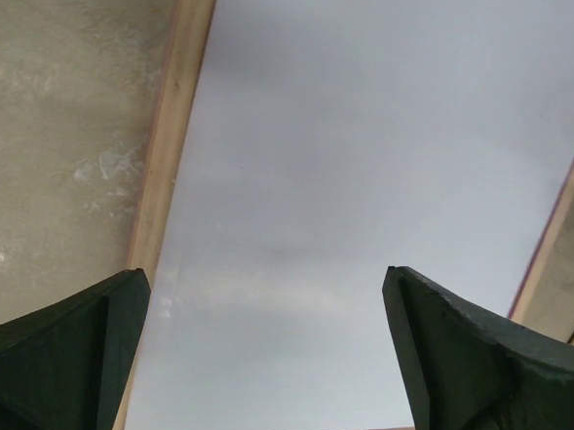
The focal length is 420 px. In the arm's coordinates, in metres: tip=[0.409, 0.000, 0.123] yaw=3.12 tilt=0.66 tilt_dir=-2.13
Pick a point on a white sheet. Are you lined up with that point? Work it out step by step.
White sheet: at (376, 143)
Where the gripper would land if it went straight down: (205, 200)
Gap right in the image ~ 0.115 m
Gap up in the image ~ 0.027 m
Image right, in the arm's axes = (cos(yaw), sin(yaw)) = (cos(3.12), sin(3.12)) = (-1.000, 0.022)
Image up, in the arm's axes = (-sin(yaw), cos(yaw)) = (-0.022, -1.000)
Move = gap right * image right + gap up * image up = 0.115 * (-1.000, 0.022) + 0.027 * (-0.022, -1.000) = (-0.116, -0.024) m
Target = tip + move = (0.409, 0.000) + (-0.116, -0.024) = (0.293, -0.024) m
Distance to move = sqrt((-0.116)**2 + (-0.024)**2) = 0.118 m
Lined up (within 0.02 m)? 0.118 >= 0.02, so no
